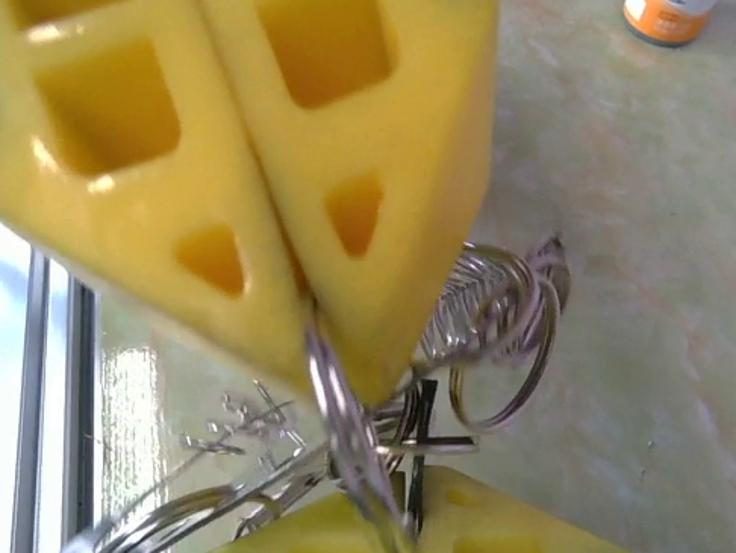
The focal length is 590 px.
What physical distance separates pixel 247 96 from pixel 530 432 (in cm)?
23.3

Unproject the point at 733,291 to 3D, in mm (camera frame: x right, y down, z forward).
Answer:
(183, 8, 283)

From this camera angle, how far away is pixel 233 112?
4.8 cm

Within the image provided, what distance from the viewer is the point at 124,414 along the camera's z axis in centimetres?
25.7

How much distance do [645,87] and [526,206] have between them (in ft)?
0.413

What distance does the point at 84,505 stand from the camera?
9.49 inches

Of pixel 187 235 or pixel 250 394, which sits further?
pixel 250 394

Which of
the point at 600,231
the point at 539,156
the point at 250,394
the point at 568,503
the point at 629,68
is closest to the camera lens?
the point at 568,503

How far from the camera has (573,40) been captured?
0.372 m

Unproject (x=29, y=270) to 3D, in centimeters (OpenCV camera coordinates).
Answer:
(-16.4, -0.3, 29.3)

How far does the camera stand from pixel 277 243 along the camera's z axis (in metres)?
0.048

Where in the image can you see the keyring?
(502, 320)

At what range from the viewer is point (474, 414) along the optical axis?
0.838 feet

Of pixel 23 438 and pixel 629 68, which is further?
pixel 629 68

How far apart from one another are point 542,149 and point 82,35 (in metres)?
0.308

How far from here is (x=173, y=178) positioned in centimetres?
4.8

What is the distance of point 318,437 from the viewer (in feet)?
0.815

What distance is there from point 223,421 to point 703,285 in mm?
238
